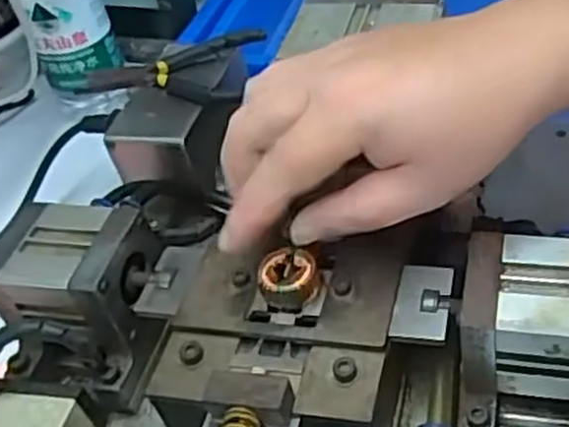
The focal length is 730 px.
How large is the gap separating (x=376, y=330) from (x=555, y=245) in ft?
0.29

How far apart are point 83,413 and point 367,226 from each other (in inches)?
6.70

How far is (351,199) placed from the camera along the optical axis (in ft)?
1.00

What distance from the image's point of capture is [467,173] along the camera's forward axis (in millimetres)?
289

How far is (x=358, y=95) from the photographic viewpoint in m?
0.28

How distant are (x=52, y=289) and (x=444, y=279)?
0.18 meters

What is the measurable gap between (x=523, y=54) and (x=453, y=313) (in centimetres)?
12.1

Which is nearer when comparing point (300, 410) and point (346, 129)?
point (346, 129)

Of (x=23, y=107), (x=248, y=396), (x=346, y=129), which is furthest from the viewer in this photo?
(x=23, y=107)

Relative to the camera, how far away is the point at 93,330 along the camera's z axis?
38.5 cm

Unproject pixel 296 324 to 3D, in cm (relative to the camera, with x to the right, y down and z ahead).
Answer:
(0.7, 5.0, 34.2)

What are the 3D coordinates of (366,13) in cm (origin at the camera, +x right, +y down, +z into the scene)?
(5.3, -12.8, 45.7)

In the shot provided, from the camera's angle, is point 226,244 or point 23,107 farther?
point 23,107

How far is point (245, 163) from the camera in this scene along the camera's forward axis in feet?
1.04

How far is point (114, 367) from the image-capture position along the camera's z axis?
15.24 inches

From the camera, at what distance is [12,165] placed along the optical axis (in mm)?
703

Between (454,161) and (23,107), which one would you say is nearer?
(454,161)

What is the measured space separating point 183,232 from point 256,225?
0.16 metres

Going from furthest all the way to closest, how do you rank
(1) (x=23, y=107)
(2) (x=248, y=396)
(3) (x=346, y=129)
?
(1) (x=23, y=107), (2) (x=248, y=396), (3) (x=346, y=129)

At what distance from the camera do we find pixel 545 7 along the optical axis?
0.971 ft

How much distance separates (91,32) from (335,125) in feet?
1.26

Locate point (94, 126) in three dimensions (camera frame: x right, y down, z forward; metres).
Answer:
(-0.128, -0.061, 0.525)

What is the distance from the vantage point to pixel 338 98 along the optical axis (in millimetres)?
283
